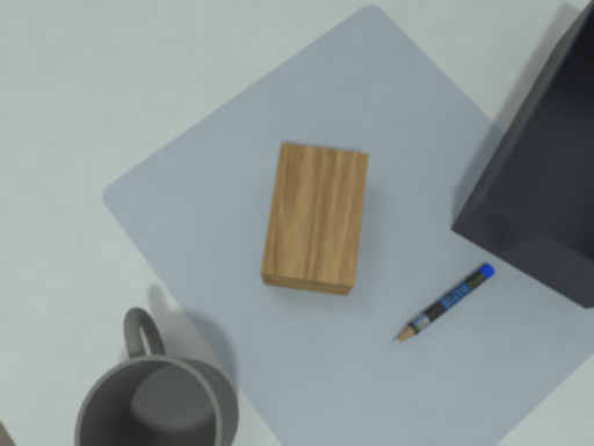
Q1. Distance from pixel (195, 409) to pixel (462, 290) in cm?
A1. 22.0 cm

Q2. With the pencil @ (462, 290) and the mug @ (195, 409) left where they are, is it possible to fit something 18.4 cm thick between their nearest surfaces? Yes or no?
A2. no

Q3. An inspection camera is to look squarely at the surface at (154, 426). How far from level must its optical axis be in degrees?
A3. 90 deg

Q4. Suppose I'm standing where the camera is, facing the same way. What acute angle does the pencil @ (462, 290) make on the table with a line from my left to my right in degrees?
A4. 36 deg

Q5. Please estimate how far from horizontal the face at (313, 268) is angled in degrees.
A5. 0 deg

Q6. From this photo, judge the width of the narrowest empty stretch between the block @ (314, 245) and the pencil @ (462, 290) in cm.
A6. 4.9 cm

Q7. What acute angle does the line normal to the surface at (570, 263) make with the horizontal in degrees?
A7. 0 deg

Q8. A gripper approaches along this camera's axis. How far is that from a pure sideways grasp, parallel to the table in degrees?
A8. 74 deg

